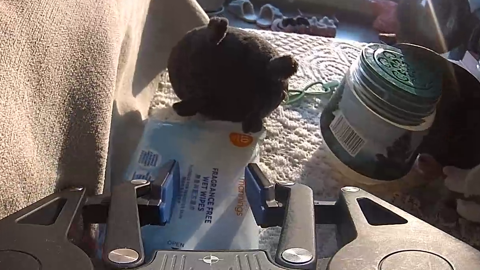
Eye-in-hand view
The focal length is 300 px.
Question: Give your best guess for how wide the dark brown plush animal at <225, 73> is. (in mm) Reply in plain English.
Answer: For the dark brown plush animal at <225, 73>, the width is 85 millimetres.

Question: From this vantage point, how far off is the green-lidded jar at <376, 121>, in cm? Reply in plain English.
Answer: The distance between the lens and the green-lidded jar at <376, 121> is 15.6 centimetres.

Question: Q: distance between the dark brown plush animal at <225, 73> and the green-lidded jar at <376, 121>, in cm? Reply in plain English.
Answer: As the crow flies, the dark brown plush animal at <225, 73> to the green-lidded jar at <376, 121> is 10.0 centimetres.

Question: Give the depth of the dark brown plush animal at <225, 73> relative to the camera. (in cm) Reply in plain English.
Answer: The dark brown plush animal at <225, 73> lies at roughly 18.9 centimetres from the camera.

